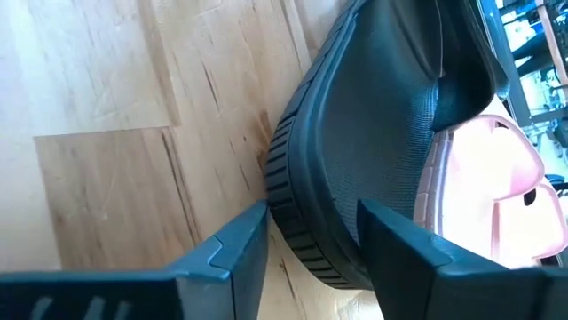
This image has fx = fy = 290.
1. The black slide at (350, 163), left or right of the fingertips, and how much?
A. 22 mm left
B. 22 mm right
B. 22 mm right
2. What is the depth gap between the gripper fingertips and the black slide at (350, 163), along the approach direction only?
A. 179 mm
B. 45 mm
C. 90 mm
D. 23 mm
B. 45 mm
